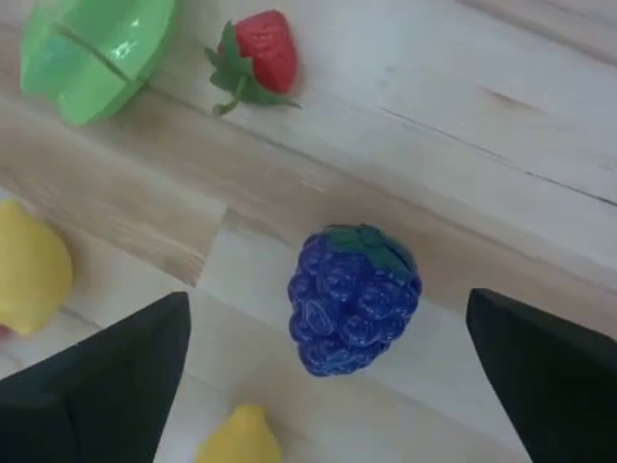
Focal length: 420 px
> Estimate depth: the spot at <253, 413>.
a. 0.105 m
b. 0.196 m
b
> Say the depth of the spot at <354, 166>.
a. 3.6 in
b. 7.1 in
b
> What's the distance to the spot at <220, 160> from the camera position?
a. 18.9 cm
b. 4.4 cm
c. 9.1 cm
a
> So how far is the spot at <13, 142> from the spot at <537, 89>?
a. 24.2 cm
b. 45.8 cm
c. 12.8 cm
a
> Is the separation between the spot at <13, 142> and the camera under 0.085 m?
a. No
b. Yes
a
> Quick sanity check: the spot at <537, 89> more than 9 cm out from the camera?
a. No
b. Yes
b
